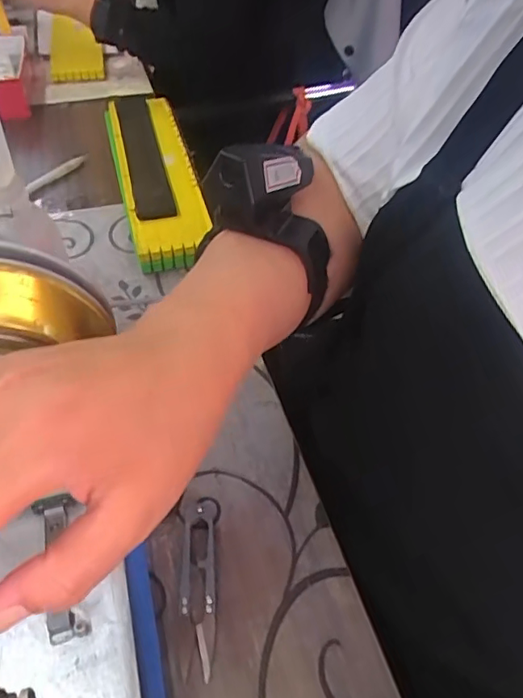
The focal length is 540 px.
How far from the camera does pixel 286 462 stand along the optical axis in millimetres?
401

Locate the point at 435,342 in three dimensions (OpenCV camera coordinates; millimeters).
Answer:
(103, -4, 323)

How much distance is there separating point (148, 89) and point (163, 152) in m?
0.273

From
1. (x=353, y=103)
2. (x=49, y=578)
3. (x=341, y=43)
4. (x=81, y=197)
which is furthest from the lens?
(x=341, y=43)

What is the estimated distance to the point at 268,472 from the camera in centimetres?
39.5

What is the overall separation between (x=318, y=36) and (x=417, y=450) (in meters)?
0.828

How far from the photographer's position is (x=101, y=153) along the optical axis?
2.172 feet

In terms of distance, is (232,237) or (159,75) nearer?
(232,237)

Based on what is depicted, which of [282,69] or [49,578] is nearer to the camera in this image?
[49,578]

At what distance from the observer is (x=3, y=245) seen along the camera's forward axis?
0.244 metres

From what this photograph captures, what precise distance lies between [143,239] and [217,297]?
11.70 inches

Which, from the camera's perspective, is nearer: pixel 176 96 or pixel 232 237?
pixel 232 237

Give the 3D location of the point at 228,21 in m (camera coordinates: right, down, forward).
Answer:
(-0.049, -0.478, 0.795)

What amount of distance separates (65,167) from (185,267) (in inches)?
8.60

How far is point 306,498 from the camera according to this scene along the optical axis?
38.3 cm

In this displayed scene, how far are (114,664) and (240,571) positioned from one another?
0.089 meters

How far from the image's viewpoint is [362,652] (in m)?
0.318

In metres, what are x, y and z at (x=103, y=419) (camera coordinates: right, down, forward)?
(-0.054, 0.024, 0.185)

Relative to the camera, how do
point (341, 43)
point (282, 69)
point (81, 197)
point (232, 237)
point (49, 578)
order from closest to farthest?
point (49, 578), point (232, 237), point (81, 197), point (341, 43), point (282, 69)

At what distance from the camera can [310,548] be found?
35.7cm

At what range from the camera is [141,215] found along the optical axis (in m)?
0.547

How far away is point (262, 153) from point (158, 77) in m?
0.620

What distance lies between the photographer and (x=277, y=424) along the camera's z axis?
1.375 ft
